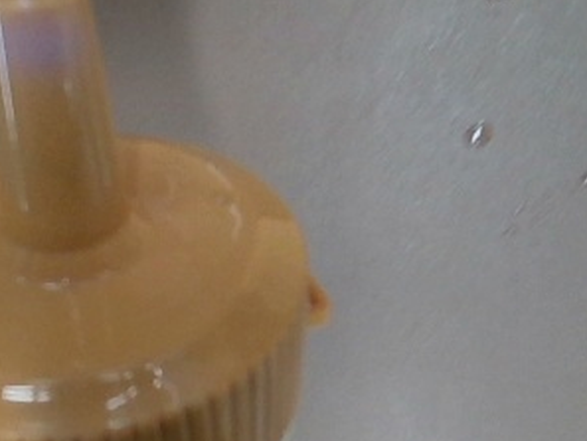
Looking at this photo, what's the depth of the orange cap @ (76, 378)?
=> About 65 millimetres.
What's the depth of the point at (10, 107) in this frame?
=> About 69 millimetres.
How much distance separates the camera from the point at (368, 428)?
=> About 457 millimetres.
Relative to the camera, is the point at (416, 80) nearer than the point at (437, 360)? Write 1 for yes and 0 for no.
=> 1
